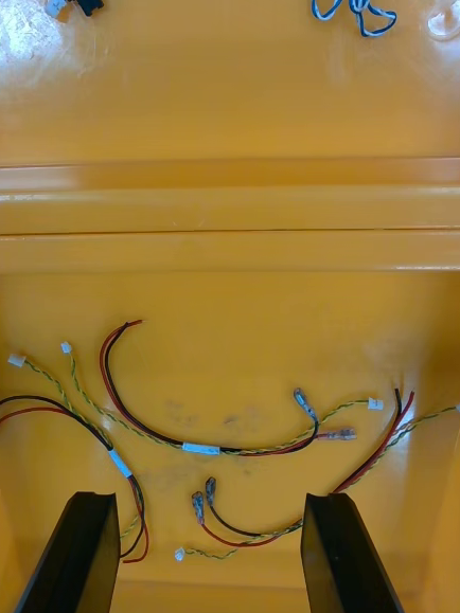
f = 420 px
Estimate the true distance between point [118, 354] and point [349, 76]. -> around 181 mm
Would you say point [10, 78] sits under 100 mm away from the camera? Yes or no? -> no
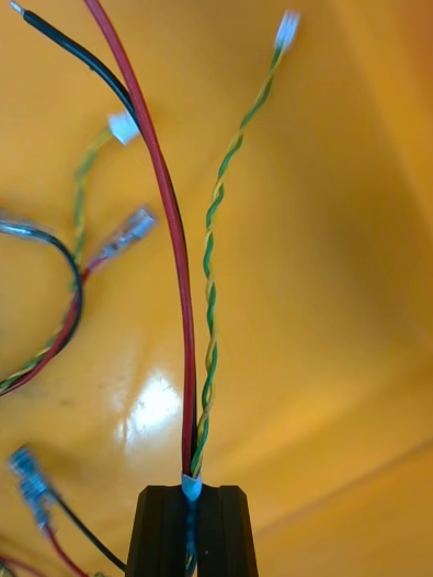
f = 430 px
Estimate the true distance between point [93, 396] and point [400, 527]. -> around 132 mm
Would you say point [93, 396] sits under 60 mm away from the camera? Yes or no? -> no
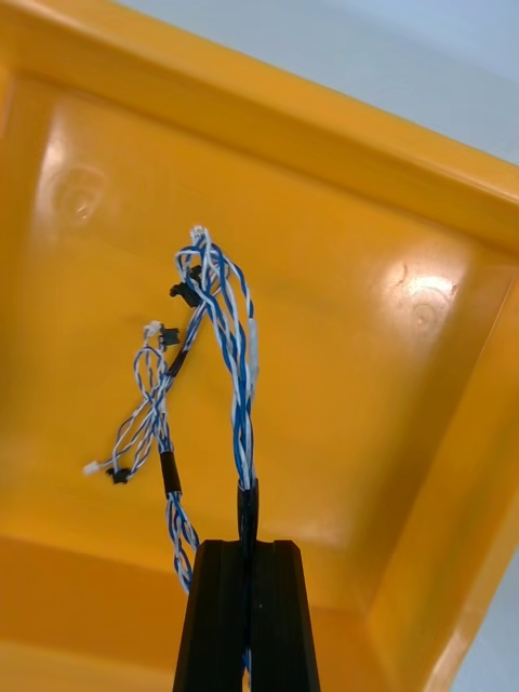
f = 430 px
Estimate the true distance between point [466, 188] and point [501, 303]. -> around 102 mm
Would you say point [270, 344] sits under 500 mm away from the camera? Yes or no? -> yes
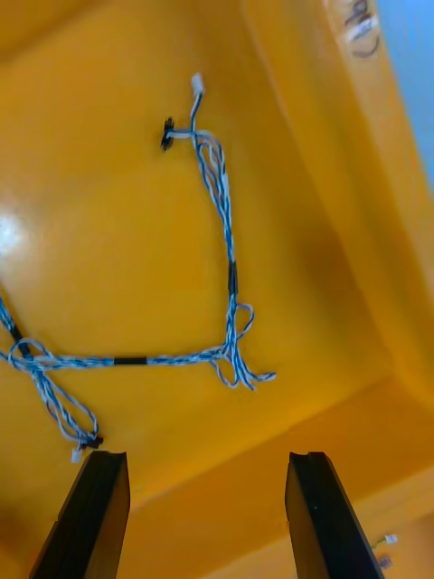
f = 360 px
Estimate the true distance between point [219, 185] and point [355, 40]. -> around 88 mm
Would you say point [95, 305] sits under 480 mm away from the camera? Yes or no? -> yes
